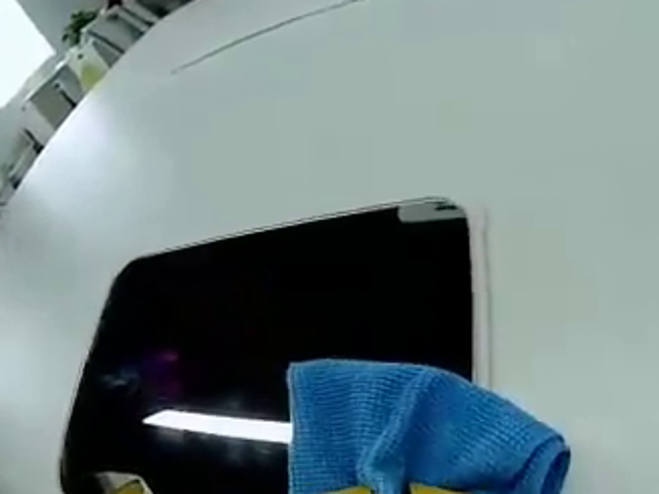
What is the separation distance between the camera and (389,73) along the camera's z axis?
280 millimetres

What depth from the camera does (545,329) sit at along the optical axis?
13.4 cm

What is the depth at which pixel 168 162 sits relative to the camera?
345mm

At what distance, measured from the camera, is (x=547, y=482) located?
95mm

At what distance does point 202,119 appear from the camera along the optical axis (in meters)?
0.368

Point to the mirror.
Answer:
[285, 343]

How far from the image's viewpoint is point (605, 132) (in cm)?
17.5

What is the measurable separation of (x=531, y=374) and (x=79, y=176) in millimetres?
534

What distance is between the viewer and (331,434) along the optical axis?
0.113m

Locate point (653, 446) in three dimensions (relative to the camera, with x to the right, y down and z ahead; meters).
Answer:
(0.102, 0.060, 0.094)

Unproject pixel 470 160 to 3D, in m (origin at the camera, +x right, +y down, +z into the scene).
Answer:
(0.068, -0.044, 0.199)

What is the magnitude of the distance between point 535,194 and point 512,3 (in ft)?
0.766

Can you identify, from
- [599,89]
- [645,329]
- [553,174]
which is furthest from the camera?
[599,89]

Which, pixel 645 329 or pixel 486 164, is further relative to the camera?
pixel 486 164

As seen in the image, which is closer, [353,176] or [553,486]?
[553,486]

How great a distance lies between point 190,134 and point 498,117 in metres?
0.265

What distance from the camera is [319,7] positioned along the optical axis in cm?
45.1

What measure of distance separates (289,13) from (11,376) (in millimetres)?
504
